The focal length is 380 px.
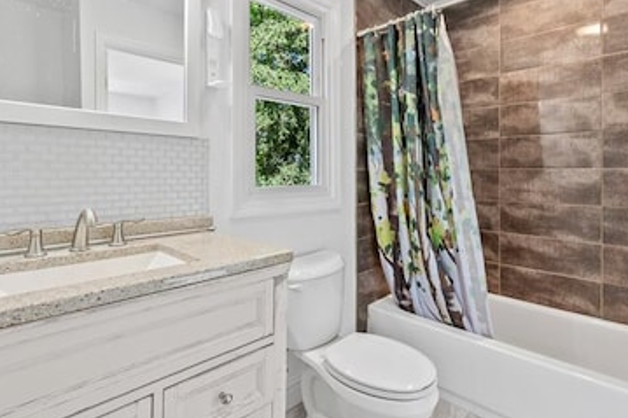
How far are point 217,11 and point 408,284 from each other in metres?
1.61

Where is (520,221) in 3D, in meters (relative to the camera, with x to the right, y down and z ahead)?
(1.23, 0.05, 2.34)

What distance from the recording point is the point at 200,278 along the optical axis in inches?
34.5

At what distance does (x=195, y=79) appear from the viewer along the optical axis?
4.52 ft

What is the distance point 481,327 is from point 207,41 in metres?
1.74

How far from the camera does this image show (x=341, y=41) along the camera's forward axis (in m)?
1.93

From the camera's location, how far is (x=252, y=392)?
1054 millimetres

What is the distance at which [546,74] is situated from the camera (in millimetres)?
2136

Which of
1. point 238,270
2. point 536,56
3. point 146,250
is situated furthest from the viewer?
point 536,56

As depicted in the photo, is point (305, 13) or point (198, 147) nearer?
point (198, 147)

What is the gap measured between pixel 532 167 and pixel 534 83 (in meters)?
0.49

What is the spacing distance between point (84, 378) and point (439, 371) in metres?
1.63

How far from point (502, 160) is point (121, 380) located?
2.31 m

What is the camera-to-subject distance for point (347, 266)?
6.76 ft

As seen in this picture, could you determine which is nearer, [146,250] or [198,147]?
[146,250]

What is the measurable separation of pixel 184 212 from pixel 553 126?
6.68 ft

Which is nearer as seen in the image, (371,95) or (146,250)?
(146,250)

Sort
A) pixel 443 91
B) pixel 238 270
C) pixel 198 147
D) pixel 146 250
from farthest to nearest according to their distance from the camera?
pixel 443 91, pixel 198 147, pixel 146 250, pixel 238 270

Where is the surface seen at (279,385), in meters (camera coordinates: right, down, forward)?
(-0.10, 0.48, 1.10)

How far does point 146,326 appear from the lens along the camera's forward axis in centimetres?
81

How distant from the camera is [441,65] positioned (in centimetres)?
178

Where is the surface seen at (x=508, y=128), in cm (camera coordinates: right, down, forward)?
(118, -51, 231)

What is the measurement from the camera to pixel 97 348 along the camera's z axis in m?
0.75
